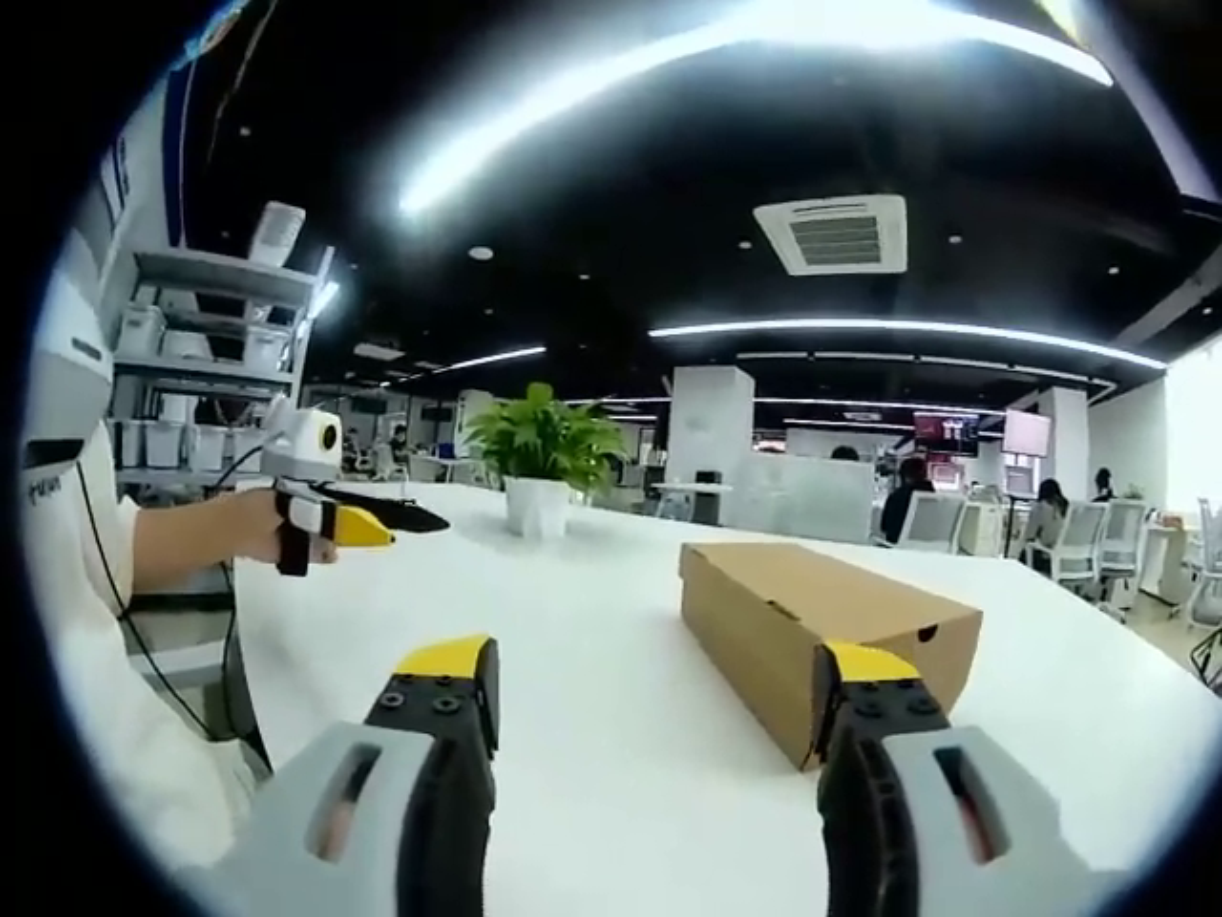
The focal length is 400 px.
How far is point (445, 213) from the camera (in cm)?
228.5
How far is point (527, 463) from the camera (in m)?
0.818
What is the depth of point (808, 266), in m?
2.537
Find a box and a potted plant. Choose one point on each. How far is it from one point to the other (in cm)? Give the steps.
Box: at (760, 602), depth ≈ 26.6 cm
Potted plant: at (545, 447), depth ≈ 81.2 cm
Difference across the image ≈ 31.5 cm
Depth difference = 81.2 - 26.6 = 54.6 cm
Total distance = √(difference across the image² + depth difference²) = √(31.5² + 54.6²) = 63.0 cm
